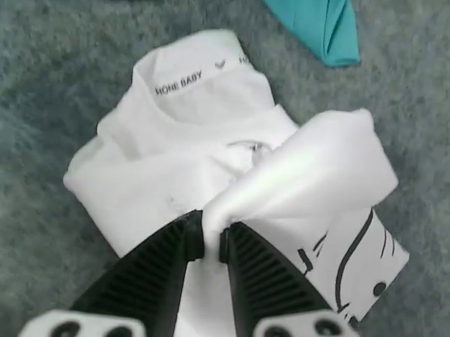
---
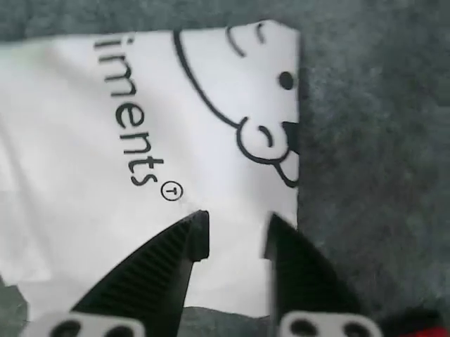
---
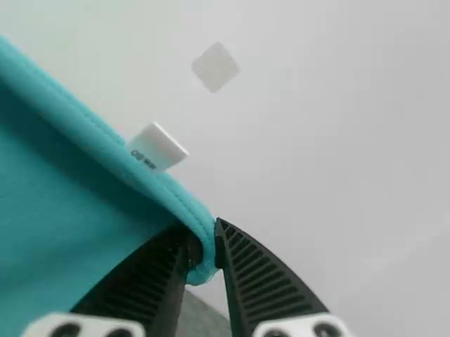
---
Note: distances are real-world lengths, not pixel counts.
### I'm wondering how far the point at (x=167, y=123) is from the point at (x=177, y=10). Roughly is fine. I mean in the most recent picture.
145 millimeters

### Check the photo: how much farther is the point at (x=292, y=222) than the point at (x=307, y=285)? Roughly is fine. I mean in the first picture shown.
52 millimeters

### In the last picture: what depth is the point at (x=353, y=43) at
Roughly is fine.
423 millimeters

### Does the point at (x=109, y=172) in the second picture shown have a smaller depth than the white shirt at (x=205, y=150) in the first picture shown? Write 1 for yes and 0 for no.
0

